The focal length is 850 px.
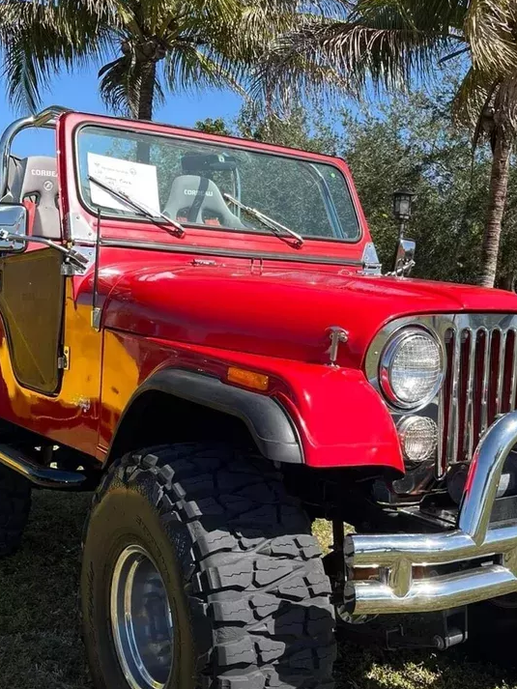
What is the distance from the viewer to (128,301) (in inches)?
112

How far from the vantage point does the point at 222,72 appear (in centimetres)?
1316

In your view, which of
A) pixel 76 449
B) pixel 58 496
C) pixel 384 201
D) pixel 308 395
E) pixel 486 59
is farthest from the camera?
pixel 384 201

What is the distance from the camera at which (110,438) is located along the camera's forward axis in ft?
9.42

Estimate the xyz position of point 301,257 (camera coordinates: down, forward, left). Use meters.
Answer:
(-0.37, 3.62, -0.18)

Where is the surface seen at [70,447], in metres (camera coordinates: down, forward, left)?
(0.42, 3.43, 0.76)

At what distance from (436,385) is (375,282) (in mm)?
552

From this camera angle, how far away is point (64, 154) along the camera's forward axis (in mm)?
3355

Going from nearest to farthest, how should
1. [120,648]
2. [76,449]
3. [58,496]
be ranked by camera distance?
1. [120,648]
2. [76,449]
3. [58,496]

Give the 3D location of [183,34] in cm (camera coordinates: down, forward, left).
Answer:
(-441, 1203, 107)

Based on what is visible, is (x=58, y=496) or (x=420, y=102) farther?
(x=420, y=102)

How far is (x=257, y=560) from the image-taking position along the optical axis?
2118mm

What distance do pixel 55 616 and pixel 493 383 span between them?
2146 mm

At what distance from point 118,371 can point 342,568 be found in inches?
40.1

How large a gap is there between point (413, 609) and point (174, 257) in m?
1.78

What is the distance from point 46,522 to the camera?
16.1ft

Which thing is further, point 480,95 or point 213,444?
point 480,95

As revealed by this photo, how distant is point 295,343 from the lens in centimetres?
235

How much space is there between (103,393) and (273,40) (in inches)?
374

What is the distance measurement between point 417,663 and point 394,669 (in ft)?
0.41

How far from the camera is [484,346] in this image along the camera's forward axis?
7.99ft

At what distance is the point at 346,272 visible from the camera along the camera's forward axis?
3512 mm

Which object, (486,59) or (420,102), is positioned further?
(420,102)
